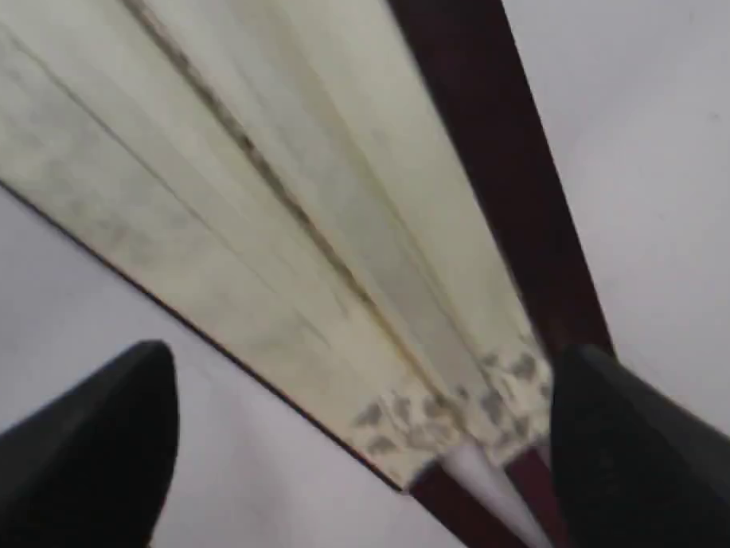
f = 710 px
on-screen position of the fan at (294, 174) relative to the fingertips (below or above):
above
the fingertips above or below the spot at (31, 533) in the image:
above
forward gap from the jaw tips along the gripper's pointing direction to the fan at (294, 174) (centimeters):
5
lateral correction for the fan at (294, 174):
left
